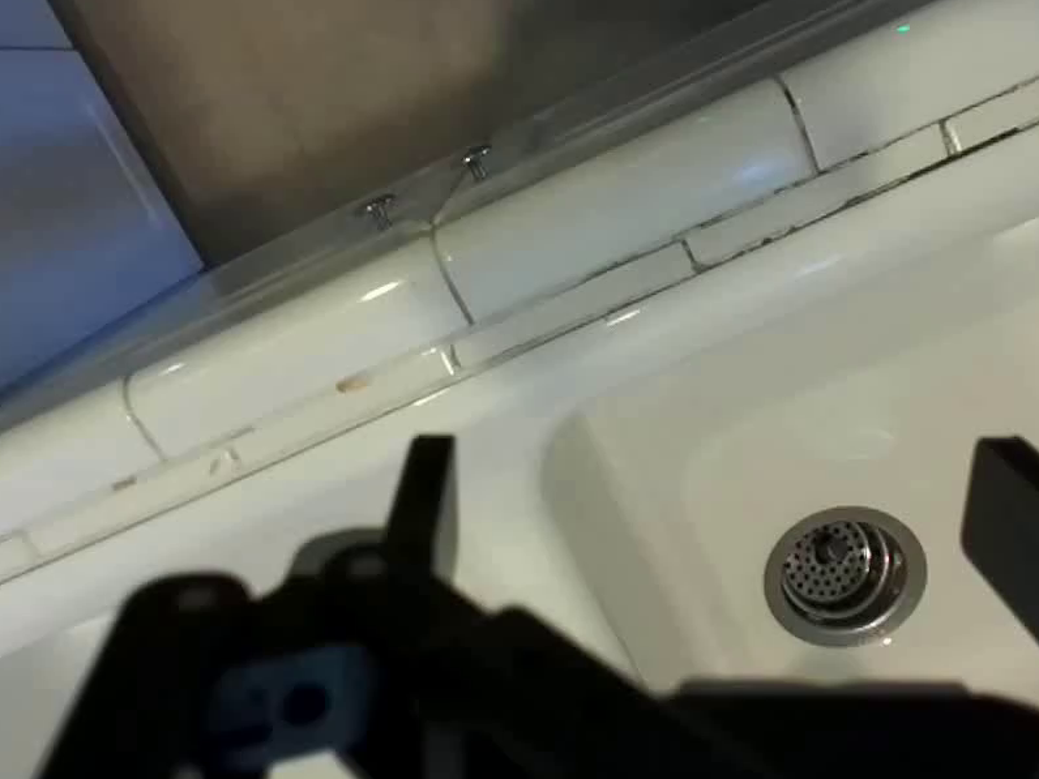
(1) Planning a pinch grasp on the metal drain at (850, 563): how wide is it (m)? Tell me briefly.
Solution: Close to 0.113 meters.
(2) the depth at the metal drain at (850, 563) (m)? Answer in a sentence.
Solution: It's roughly 0.680 meters from the lens.
